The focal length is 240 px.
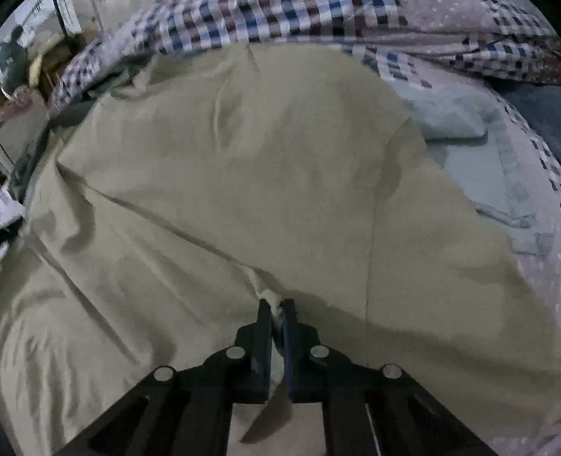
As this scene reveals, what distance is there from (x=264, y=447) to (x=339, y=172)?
0.163 metres

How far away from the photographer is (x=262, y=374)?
0.066 m

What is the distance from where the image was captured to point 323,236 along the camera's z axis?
12.6 centimetres

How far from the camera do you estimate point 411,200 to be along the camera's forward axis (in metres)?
0.122

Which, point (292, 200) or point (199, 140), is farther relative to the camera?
point (199, 140)

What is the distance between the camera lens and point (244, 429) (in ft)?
0.300

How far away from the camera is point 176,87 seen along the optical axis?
0.178 meters

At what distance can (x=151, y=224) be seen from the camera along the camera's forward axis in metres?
0.143

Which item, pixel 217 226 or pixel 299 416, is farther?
pixel 217 226

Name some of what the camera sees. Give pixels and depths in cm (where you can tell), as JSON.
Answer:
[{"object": "rolled checked quilt", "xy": [280, 15]}, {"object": "khaki garment", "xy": [241, 164], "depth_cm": 14.6}]

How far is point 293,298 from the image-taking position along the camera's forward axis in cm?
11.6

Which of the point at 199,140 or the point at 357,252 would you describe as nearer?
the point at 357,252

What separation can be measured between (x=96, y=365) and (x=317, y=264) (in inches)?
6.62

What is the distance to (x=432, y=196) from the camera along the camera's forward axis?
11.8 cm

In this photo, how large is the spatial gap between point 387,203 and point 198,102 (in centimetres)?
16.1

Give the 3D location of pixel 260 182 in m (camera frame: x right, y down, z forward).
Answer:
(-0.012, -0.027, 0.140)

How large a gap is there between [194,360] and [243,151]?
0.129m

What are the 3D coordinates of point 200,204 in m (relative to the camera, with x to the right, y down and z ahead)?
(-0.050, -0.016, 0.143)
